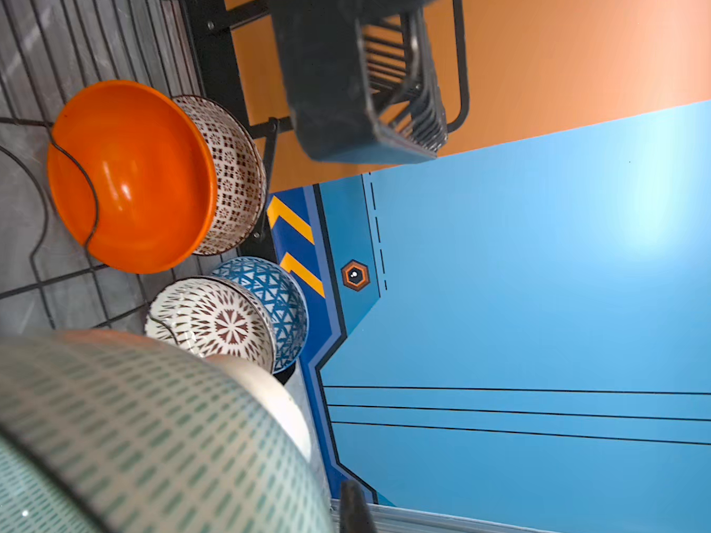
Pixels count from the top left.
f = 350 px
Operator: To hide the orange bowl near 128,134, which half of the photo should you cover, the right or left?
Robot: left
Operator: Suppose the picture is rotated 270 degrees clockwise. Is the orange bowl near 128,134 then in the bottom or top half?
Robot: bottom
